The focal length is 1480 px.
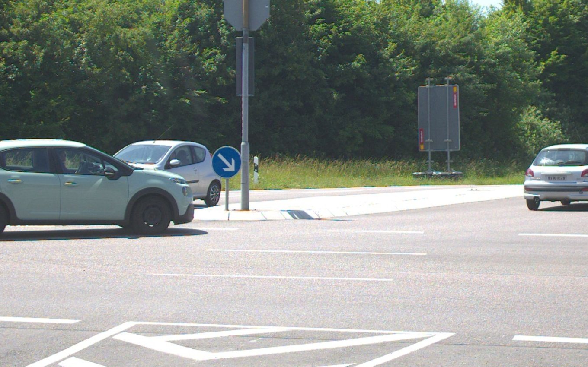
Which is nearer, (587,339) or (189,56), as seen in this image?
(587,339)

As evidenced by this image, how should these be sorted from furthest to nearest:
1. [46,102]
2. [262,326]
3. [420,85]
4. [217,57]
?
1. [420,85]
2. [217,57]
3. [46,102]
4. [262,326]

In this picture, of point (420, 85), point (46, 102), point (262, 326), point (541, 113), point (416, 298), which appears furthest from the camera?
point (541, 113)

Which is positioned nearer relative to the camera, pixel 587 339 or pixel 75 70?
pixel 587 339

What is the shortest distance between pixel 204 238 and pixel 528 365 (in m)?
12.2

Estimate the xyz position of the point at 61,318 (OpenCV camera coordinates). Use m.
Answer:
(-2.07, 1.20, 13.23)

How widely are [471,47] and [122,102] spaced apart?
66.4ft

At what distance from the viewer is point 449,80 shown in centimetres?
6932

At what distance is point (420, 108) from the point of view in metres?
69.0

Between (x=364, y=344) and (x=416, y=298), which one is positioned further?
(x=416, y=298)

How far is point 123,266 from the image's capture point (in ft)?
59.5

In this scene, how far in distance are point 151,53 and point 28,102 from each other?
5.42 m

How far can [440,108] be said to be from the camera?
62.4 meters

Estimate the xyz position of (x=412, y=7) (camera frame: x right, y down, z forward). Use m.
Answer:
(5.41, -8.02, 67.49)

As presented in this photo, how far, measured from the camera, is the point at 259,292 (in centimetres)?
1534

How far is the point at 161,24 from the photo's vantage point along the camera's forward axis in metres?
60.1

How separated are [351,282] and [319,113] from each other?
47.7 metres

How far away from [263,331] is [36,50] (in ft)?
150

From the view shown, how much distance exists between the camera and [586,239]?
885 inches

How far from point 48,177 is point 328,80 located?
4337 cm

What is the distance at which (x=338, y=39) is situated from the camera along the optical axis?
64499mm

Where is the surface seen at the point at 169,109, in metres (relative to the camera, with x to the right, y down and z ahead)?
(-4.86, -2.89, 58.19)

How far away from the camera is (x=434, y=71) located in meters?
70.1
